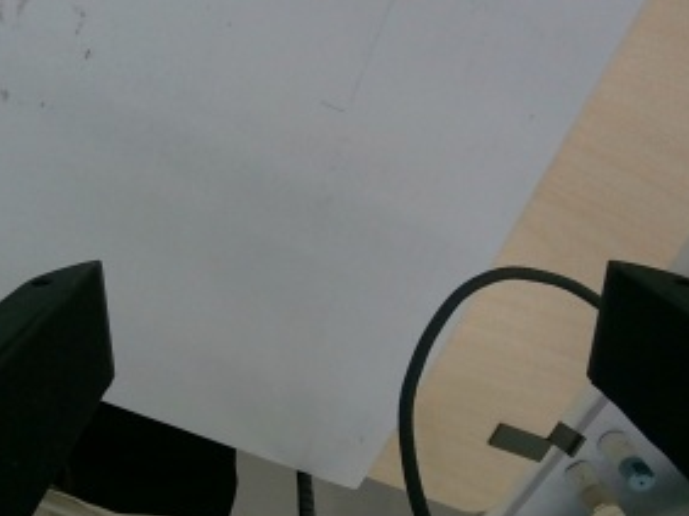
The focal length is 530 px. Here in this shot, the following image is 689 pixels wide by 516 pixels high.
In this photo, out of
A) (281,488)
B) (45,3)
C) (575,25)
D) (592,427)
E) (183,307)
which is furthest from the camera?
(281,488)

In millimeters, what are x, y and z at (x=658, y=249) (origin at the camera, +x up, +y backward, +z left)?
(6, -365, -205)

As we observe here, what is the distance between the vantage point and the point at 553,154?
322 mm

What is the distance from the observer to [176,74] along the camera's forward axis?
29.0 centimetres

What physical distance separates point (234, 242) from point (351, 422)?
0.510 feet

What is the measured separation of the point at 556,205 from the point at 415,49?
0.137 meters

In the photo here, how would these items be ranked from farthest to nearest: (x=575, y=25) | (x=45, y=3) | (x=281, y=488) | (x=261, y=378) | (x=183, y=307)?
(x=281, y=488)
(x=261, y=378)
(x=183, y=307)
(x=575, y=25)
(x=45, y=3)

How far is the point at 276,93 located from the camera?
29.8 centimetres

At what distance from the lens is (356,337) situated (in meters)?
0.356

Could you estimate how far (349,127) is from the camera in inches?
12.11

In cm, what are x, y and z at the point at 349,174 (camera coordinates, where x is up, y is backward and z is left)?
(5.0, -31.7, -0.2)

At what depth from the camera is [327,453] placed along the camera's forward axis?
0.387 meters

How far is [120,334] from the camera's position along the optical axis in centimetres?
34.4

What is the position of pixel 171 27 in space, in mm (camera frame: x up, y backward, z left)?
(127, -282, 95)

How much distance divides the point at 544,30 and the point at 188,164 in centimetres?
21.4

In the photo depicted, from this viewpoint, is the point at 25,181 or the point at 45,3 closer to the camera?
the point at 45,3

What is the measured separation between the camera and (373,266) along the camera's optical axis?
0.339 metres

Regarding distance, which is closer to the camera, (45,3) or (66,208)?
(45,3)

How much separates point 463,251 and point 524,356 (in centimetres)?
10.4

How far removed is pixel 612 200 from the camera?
1.151 feet

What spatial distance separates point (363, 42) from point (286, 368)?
0.698 ft

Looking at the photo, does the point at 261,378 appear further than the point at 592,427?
No

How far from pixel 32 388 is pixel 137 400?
32.5 cm
